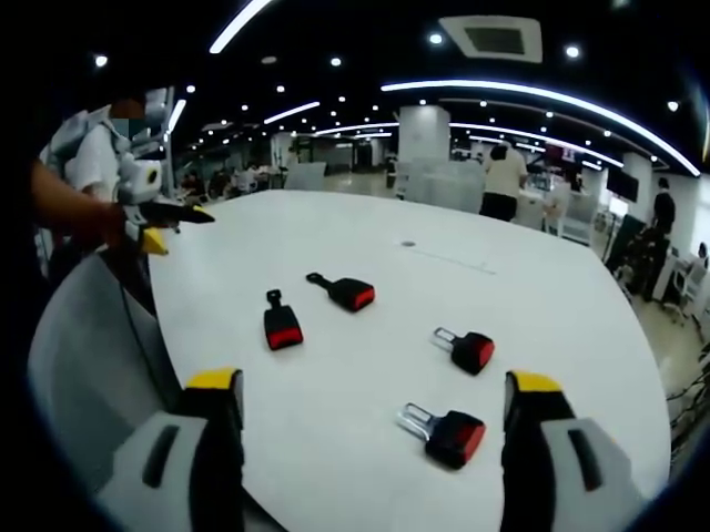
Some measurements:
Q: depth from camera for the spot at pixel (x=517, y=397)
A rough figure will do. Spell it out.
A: seven centimetres
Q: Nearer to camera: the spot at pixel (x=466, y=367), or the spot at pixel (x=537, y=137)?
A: the spot at pixel (x=466, y=367)
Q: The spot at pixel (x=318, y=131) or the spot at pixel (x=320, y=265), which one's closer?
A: the spot at pixel (x=320, y=265)
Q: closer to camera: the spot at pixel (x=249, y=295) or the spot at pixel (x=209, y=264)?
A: the spot at pixel (x=249, y=295)
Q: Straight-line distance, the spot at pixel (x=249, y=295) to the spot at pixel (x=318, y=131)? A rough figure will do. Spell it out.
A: six hundred ninety-nine centimetres
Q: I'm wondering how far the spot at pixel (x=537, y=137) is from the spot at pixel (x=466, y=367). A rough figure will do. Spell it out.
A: seven hundred ten centimetres
